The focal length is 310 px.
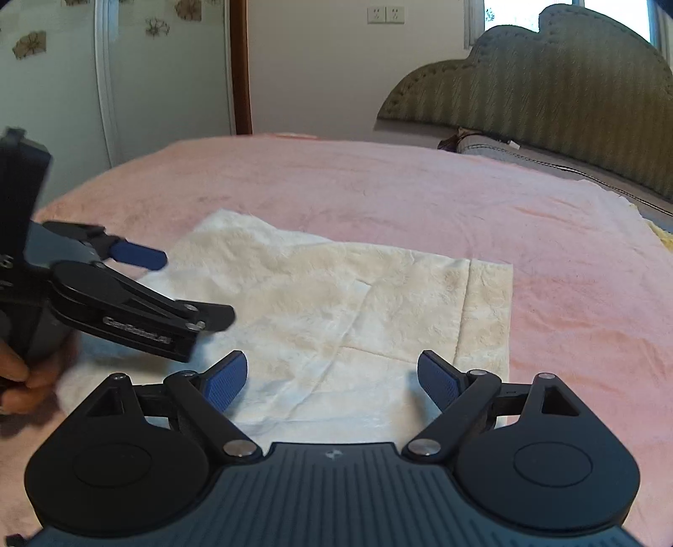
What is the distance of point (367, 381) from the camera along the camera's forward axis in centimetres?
17.7

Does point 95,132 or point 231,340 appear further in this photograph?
point 95,132

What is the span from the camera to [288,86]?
1356 mm

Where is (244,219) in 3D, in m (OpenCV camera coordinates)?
(-0.088, -0.060, 0.291)

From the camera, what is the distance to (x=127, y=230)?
0.345 meters

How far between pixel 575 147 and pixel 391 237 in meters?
1.320

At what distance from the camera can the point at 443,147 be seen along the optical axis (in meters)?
1.177

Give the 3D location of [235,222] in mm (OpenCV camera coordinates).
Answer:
(-94, -57, 285)

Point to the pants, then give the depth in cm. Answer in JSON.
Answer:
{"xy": [357, 319], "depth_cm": 20.8}

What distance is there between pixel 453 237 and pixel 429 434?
29.2 cm

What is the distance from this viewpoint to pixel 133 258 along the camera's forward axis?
223 mm

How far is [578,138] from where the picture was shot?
3.141 feet

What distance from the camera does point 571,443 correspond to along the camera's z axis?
0.047 metres

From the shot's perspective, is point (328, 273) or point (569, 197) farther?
point (569, 197)

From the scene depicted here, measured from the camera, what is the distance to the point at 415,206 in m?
0.386

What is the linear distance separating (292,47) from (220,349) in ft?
5.200

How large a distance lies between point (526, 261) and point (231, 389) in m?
0.300

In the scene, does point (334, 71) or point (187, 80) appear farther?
point (334, 71)
